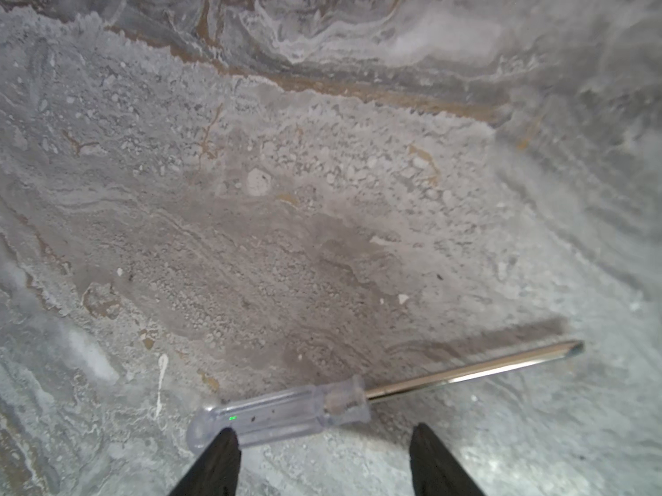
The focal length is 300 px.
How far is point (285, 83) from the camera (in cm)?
11.4
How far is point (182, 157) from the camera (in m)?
0.13
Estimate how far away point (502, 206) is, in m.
0.10
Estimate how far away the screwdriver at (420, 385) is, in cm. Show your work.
True size ≈ 15.8 cm
Opposite edges: (186, 435), (581, 352)
Size in pixels = sqrt((581 - 186)^2 + (435 - 352)^2) = 404 px
Distance = focal length * true size / size in pixels = 300 * 15.8 / 404 = 11.7 cm
